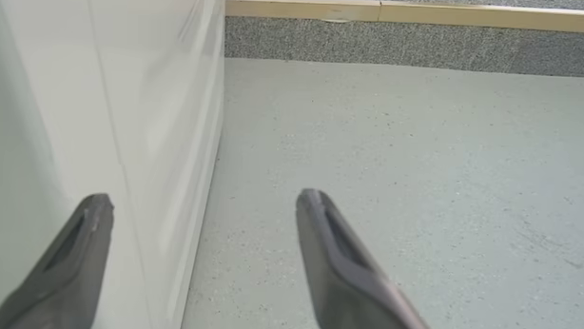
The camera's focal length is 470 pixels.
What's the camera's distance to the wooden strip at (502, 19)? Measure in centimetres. approx. 81.7 centimetres
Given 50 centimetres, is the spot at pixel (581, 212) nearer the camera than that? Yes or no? no
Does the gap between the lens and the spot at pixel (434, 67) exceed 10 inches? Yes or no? yes
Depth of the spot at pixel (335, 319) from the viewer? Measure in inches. approx. 3.3 inches
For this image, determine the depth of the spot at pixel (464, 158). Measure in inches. approx. 28.4 inches
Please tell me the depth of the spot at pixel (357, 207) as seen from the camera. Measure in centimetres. approx. 62.4 centimetres
